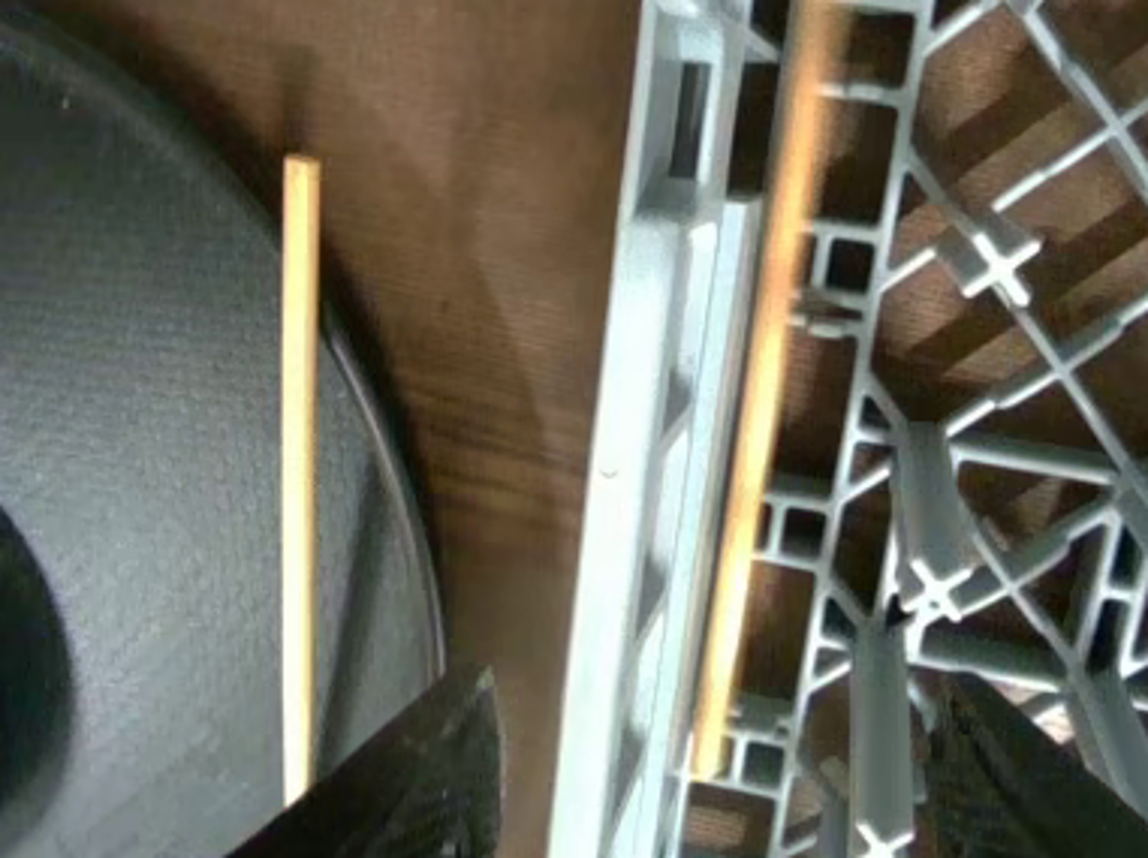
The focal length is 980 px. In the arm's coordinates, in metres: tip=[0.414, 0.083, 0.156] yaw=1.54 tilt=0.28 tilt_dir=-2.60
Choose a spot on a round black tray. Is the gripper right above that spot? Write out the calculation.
Round black tray: pixel (16, 266)
Spot straight below the gripper: (807, 385)
Error right in the picture ≈ -0.232 m
Error up in the picture ≈ 0.023 m
Picture right, in the arm's axes = (cos(yaw), sin(yaw)) = (cos(1.54), sin(1.54)) = (0.031, 1.000)
Picture up, in the arm's axes = (-sin(yaw), cos(yaw)) = (-1.000, 0.031)
Move = error right * picture right + error up * picture up = -0.232 * (0.031, 1.000) + 0.023 * (-1.000, 0.031) = (-0.030, -0.231) m
Target = tip + move = (0.414, 0.083) + (-0.030, -0.231) = (0.384, -0.148) m
Distance to move = sqrt((-0.030)^2 + (-0.231)^2) = 0.233 m
Lined up (within 0.02 m)? 0.233 >= 0.02, so no
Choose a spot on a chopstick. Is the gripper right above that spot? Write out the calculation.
Chopstick: pixel (299, 167)
Spot straight below the gripper: (807, 385)
Error right in the picture ≈ -0.124 m
Error up in the picture ≈ 0.052 m
Picture right, in the arm's axes = (cos(yaw), sin(yaw)) = (cos(1.54), sin(1.54)) = (0.031, 1.000)
Picture up, in the arm's axes = (-sin(yaw), cos(yaw)) = (-1.000, 0.031)
Move = error right * picture right + error up * picture up = -0.124 * (0.031, 1.000) + 0.052 * (-1.000, 0.031) = (-0.056, -0.122) m
Target = tip + move = (0.414, 0.083) + (-0.056, -0.122) = (0.358, -0.039) m
Distance to move = sqrt((-0.056)^2 + (-0.122)^2) = 0.134 m
Lined up (within 0.02 m)? 0.134 >= 0.02, so no
